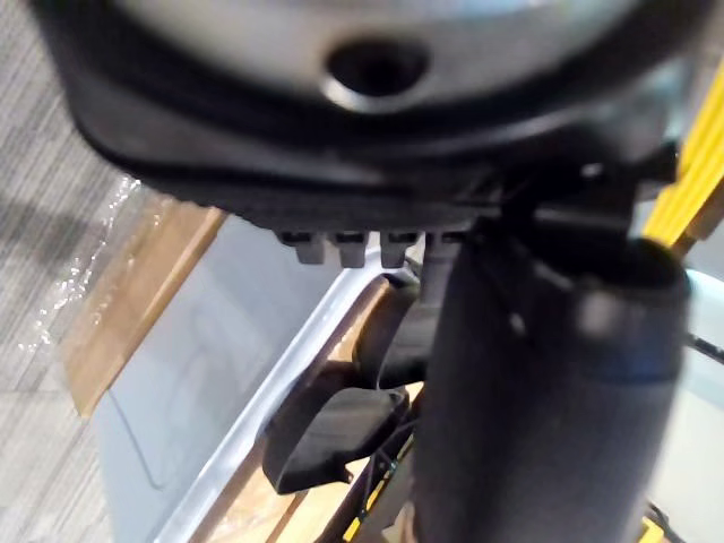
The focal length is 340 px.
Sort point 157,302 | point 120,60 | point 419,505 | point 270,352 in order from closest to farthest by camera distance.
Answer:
point 120,60, point 419,505, point 270,352, point 157,302

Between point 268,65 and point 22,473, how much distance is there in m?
1.326

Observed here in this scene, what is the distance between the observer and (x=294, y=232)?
9.4cm

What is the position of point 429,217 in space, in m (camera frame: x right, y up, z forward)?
(0.010, 0.015, 0.069)

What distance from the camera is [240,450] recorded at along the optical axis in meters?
0.407

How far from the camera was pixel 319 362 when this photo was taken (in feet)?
1.394

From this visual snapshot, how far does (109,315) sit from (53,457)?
1.944 feet

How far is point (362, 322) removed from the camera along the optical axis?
0.436 meters

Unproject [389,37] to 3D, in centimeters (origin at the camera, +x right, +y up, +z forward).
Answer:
(0.1, 3.1, 4.2)

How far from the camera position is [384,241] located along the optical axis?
0.357 feet

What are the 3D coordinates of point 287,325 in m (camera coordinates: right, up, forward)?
(-0.113, -0.045, 0.420)

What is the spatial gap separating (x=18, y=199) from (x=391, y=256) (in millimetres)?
785

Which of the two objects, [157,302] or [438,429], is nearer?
[438,429]

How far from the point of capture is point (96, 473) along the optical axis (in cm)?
104.8

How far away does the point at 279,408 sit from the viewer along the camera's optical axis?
0.423 meters

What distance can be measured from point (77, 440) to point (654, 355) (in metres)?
1.311

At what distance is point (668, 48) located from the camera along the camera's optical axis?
0.043 metres

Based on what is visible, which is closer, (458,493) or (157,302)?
(458,493)

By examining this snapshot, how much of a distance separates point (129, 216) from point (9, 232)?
0.187m

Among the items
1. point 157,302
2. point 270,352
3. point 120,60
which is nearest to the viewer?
point 120,60

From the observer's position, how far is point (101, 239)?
2.292ft

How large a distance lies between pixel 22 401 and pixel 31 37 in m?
0.756
